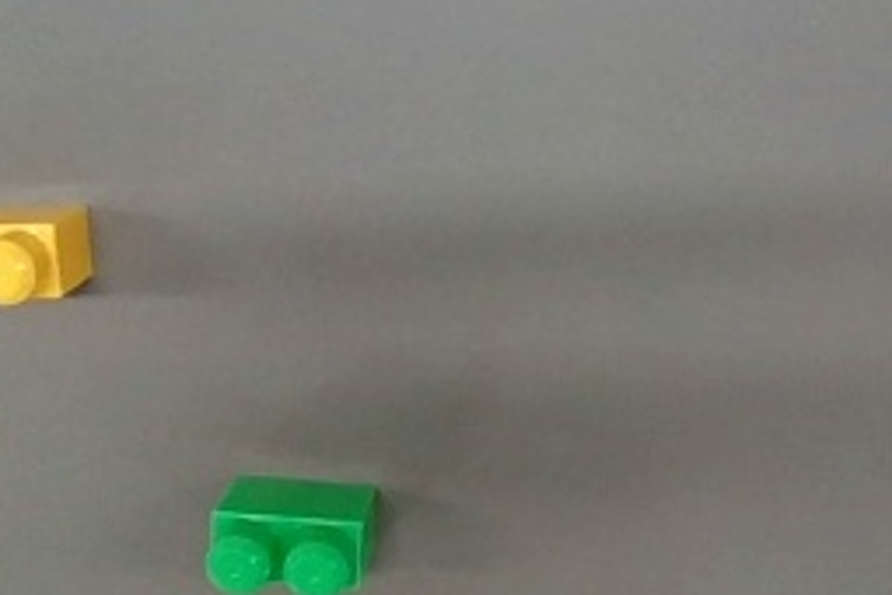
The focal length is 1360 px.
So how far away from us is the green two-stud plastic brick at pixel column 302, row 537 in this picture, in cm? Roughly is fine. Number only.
56

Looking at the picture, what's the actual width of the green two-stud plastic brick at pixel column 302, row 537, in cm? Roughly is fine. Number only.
7

